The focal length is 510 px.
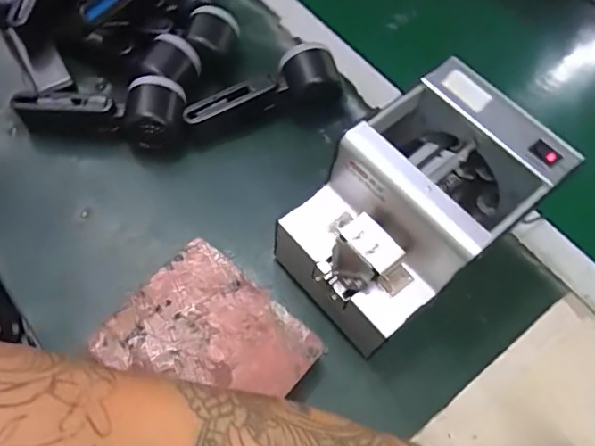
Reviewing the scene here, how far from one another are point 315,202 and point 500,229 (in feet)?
0.47

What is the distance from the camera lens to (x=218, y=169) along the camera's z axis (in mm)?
526

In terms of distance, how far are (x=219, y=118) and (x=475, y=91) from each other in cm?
24.6

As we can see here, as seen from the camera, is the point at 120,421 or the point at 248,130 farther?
the point at 248,130

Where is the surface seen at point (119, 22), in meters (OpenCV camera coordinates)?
(-0.208, -0.234, 0.587)

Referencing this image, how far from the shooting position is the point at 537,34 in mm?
1175

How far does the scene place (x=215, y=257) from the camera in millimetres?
441

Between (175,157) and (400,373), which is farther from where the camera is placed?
(175,157)

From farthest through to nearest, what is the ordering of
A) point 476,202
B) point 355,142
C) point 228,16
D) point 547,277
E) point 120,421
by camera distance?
point 228,16
point 547,277
point 476,202
point 355,142
point 120,421

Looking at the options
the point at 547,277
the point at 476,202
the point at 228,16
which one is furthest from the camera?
the point at 228,16

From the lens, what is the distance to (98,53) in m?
0.62

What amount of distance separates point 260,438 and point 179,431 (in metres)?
0.04

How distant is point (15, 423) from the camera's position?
208 mm

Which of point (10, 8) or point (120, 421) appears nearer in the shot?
point (120, 421)

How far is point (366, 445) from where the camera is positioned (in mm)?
288

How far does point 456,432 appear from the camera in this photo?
0.43 metres

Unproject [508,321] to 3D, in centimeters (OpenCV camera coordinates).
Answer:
(18.8, 8.8, 47.4)

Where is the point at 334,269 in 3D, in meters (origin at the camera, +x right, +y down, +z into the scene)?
(0.029, 0.036, 0.401)

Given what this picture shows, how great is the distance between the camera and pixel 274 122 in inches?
21.37

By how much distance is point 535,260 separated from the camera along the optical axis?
502 millimetres

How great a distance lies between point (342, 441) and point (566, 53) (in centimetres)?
112.6

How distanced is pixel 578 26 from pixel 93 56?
0.98 meters

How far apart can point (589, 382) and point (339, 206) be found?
0.26 metres
